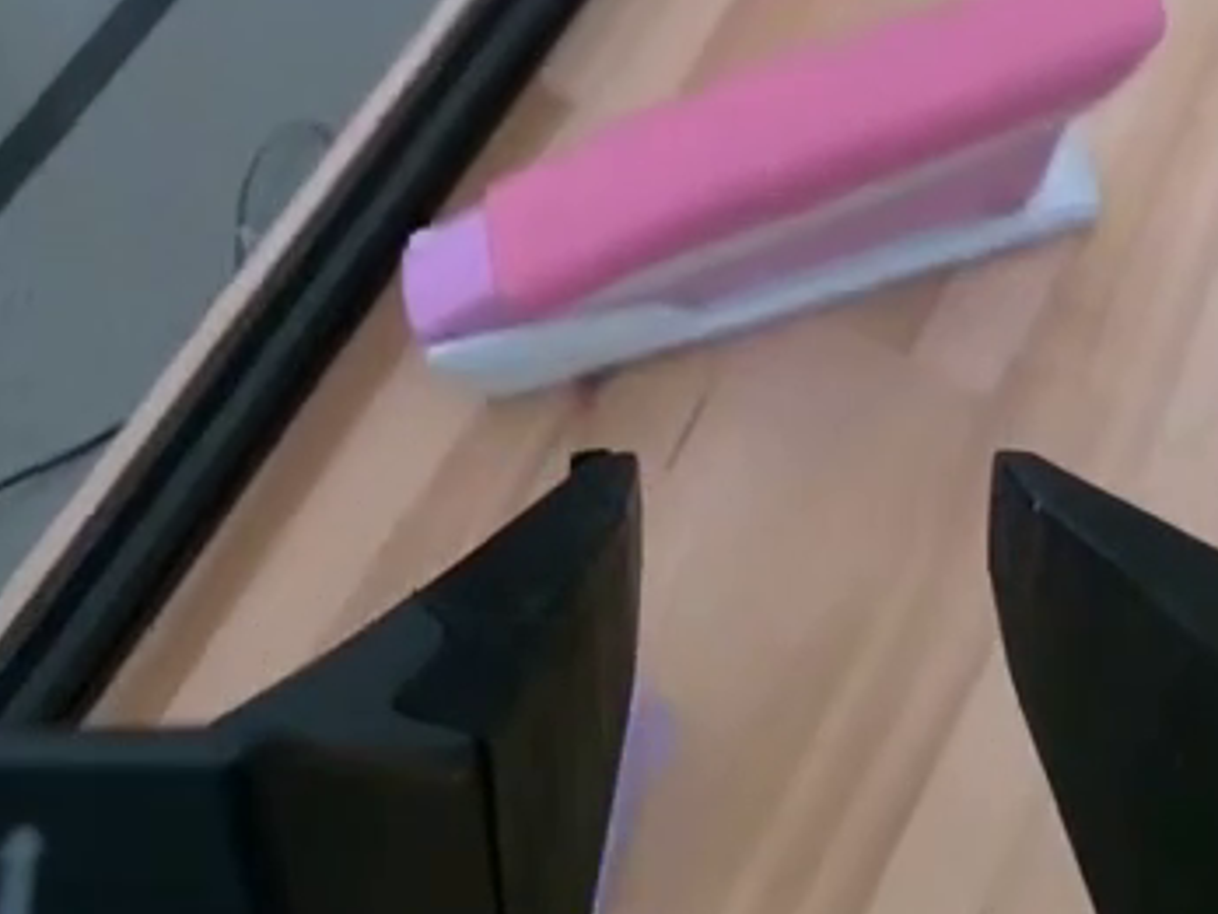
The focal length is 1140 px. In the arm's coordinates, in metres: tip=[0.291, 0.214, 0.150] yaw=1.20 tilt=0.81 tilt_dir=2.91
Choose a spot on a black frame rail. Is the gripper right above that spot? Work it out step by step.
Black frame rail: at (467, 92)
Where the gripper would land: (872, 707)
Error right in the image: about -0.099 m
Error up in the image: about 0.157 m
Image right, in the arm's axes = (cos(yaw), sin(yaw)) = (cos(1.20), sin(1.20)) = (0.362, 0.932)
Image up, in the arm's axes = (-sin(yaw), cos(yaw)) = (-0.932, 0.362)
Move = error right * image right + error up * image up = -0.099 * (0.362, 0.932) + 0.157 * (-0.932, 0.362) = (-0.182, -0.035) m
New position = tip + move = (0.291, 0.214) + (-0.182, -0.035) = (0.109, 0.179) m
Length of the move = sqrt((-0.182)^2 + (-0.035)^2) = 0.185 m
Lined up (within 0.02 m)? 0.185 >= 0.02, so no
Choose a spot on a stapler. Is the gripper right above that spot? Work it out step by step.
Stapler: at (782, 166)
Where the gripper would land: (872, 707)
Error right in the image: about -0.011 m
Error up in the image: about 0.097 m
Image right, in the arm's axes = (cos(yaw), sin(yaw)) = (cos(1.20), sin(1.20)) = (0.362, 0.932)
Image up, in the arm's axes = (-sin(yaw), cos(yaw)) = (-0.932, 0.362)
Move = error right * image right + error up * image up = -0.011 * (0.362, 0.932) + 0.097 * (-0.932, 0.362) = (-0.094, 0.025) m
New position = tip + move = (0.291, 0.214) + (-0.094, 0.025) = (0.197, 0.239) m
Length of the move = sqrt((-0.094)^2 + 0.025^2) = 0.097 m
Lined up (within 0.02 m)? 0.097 >= 0.02, so no
